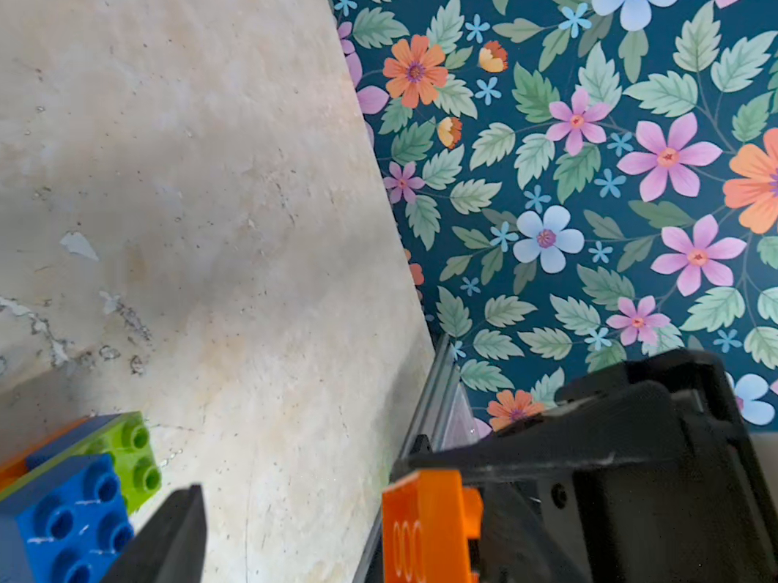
> Are the gripper fingertips closer than 200 millimetres to the blue brick at (x=59, y=530)? Answer yes or no.
yes
> fingertips to the block at (x=430, y=506), forward component along the gripper's pointing direction only in millimeters?
9 millimetres
> For this frame, decide whether the end effector is aligned with the block at (x=430, y=506) to within 50 millimetres. Answer yes or no.
yes
